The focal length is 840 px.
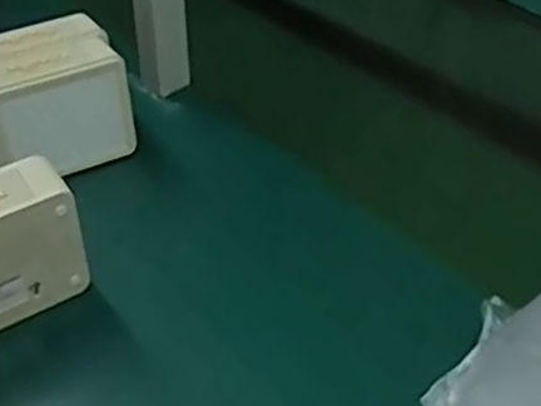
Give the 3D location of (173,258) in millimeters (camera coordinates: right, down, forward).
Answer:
(-112, 64, 963)

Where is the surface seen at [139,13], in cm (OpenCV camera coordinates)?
(-12.3, -17.9, 78.0)

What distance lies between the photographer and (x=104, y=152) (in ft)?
2.456

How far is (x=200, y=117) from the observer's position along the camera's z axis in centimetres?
88.6

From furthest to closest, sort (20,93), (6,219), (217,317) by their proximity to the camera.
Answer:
(217,317) → (20,93) → (6,219)

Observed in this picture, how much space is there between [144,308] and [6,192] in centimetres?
44.3

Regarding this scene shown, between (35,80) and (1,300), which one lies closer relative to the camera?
(1,300)

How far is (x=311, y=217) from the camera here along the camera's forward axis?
106.1 centimetres

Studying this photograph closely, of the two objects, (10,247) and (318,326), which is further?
(318,326)

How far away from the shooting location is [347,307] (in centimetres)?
115.4

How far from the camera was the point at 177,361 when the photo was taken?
104.8 cm

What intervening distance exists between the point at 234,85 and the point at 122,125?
190 mm

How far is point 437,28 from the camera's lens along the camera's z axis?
41.85 inches

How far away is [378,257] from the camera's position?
3.754 ft

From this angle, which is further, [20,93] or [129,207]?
[129,207]

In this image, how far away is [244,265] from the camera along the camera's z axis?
1.041 metres

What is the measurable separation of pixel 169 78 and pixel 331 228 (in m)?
0.357

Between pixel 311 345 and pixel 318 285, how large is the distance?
0.324 ft

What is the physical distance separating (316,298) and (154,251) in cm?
27.8

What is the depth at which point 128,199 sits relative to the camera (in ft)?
2.842

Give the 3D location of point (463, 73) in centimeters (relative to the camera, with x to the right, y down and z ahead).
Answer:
(25.3, -17.0, 110.7)

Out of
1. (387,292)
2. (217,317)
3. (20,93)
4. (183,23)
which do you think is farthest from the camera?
(387,292)

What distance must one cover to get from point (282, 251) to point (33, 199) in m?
0.528
